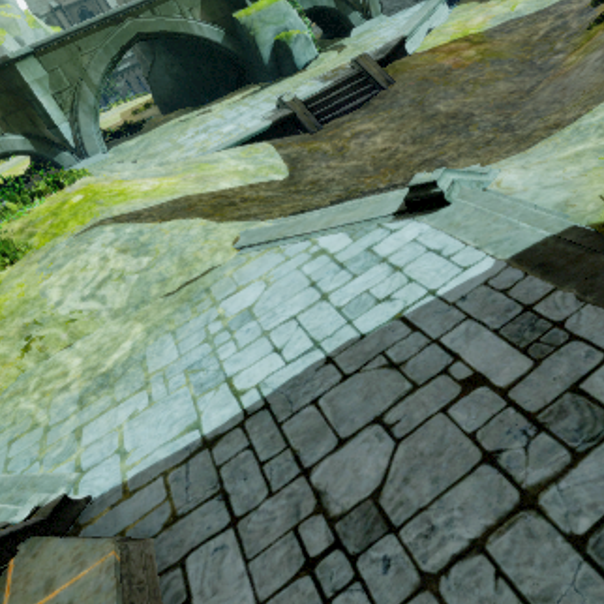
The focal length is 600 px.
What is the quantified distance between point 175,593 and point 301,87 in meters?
19.7

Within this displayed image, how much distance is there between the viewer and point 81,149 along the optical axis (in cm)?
2684

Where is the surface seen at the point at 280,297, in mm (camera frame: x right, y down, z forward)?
(-241, -103, 8757)

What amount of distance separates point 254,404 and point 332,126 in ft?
44.2

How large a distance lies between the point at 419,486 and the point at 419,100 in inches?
581

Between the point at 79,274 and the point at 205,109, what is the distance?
670 inches

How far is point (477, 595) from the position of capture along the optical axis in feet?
13.0

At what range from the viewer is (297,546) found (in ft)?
16.6

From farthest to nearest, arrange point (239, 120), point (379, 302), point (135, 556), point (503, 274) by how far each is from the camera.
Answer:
point (239, 120)
point (379, 302)
point (503, 274)
point (135, 556)

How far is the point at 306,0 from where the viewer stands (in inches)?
1061

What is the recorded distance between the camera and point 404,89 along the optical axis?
18.5 meters

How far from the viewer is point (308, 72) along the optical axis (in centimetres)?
2429

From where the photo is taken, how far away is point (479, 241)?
738 cm

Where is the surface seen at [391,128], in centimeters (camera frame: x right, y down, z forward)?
(252, -487, 1619)

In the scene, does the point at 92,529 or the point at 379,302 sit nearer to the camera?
the point at 92,529

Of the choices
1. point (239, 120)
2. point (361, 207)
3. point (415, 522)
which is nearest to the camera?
point (415, 522)

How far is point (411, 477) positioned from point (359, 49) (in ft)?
73.1

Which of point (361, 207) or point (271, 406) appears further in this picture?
point (361, 207)

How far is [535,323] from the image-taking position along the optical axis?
5.67 metres

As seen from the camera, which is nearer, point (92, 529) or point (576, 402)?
point (576, 402)

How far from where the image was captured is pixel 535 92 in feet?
47.7

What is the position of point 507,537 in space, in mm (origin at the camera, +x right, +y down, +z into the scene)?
(1440, 1617, 4140)

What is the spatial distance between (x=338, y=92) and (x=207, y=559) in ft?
55.9
